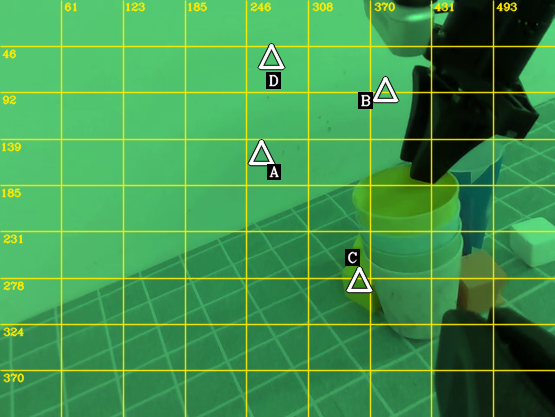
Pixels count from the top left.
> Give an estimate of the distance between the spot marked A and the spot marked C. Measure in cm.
21.4cm
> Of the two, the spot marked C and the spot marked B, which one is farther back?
the spot marked B
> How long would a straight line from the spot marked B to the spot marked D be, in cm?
16.2cm
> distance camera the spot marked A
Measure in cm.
62.9cm
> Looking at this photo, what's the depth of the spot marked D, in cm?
57.6cm
